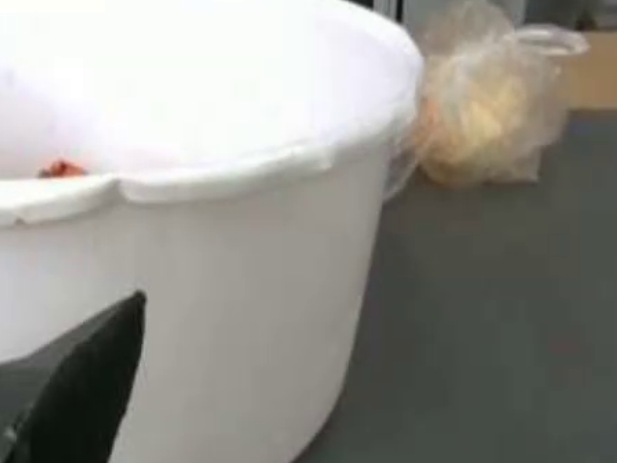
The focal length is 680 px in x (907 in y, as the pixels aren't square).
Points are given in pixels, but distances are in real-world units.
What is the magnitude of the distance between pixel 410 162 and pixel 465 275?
9.8cm

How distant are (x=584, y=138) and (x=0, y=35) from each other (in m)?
0.400

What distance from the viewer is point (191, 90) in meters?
0.341

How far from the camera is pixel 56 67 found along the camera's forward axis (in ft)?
1.090

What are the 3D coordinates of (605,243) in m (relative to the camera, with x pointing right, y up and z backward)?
(0.168, -0.005, -0.374)

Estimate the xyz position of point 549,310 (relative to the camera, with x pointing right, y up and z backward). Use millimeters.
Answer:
(115, -28, -314)

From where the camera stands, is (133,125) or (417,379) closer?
(417,379)

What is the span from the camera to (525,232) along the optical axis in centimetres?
37.9

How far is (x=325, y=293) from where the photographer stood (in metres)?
0.201

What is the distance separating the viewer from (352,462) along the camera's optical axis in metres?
0.228

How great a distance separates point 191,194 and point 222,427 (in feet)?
0.208

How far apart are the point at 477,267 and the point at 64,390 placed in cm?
27.4

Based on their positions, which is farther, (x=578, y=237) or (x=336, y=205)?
(x=578, y=237)

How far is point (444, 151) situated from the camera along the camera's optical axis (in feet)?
1.364

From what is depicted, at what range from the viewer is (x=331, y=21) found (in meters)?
0.287

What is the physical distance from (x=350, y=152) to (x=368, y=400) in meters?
0.105

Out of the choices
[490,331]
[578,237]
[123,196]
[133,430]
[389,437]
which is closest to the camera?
[123,196]

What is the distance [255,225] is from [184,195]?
25mm

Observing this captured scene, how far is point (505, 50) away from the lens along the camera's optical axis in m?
0.416

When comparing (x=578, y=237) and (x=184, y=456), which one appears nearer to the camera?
(x=184, y=456)

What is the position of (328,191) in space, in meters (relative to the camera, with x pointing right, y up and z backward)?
(0.006, 0.008, -0.180)

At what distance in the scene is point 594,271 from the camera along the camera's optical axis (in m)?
0.347

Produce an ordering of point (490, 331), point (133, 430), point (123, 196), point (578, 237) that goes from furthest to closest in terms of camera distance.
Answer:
1. point (578, 237)
2. point (490, 331)
3. point (133, 430)
4. point (123, 196)
